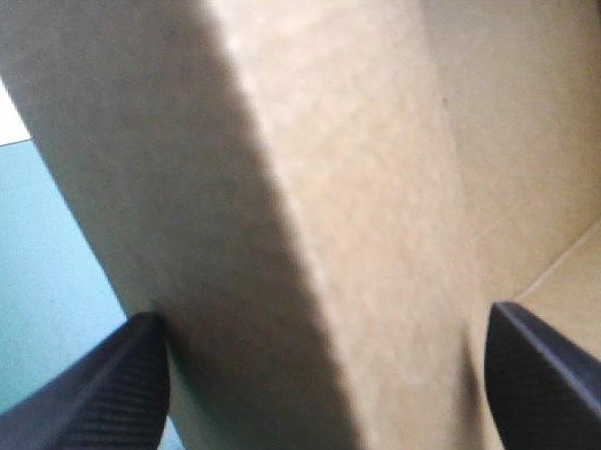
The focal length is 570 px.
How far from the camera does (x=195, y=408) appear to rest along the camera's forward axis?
13.2 centimetres

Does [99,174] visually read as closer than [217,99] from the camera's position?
No

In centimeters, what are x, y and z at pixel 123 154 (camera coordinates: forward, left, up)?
(9.7, 3.0, 1.2)

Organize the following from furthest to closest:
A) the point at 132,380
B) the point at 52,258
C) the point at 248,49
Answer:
the point at 52,258 > the point at 132,380 > the point at 248,49

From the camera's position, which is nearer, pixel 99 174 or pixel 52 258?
pixel 99 174

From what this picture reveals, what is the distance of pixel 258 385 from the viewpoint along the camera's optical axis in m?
0.100

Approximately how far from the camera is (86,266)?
490 millimetres

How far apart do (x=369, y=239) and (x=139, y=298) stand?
0.188ft

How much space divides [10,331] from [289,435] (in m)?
0.411

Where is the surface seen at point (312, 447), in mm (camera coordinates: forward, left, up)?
(96, -2, -37)

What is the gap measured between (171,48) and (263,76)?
12mm

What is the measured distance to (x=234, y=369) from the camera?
104 millimetres

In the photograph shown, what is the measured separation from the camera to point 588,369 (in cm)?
8.8

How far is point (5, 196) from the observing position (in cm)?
51.7

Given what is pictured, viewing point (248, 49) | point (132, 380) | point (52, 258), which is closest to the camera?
point (248, 49)

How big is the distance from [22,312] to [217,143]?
0.439 meters

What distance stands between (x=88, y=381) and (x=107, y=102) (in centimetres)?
4.4

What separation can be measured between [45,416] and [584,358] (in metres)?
0.081

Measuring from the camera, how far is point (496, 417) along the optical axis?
0.114 metres

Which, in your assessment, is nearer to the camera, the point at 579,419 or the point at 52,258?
the point at 579,419

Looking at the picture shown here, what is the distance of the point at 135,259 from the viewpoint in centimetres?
11.6

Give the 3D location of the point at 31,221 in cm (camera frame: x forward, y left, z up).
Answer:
(50.6, 23.3, 0.4)

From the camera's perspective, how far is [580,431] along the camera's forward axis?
8.1 cm
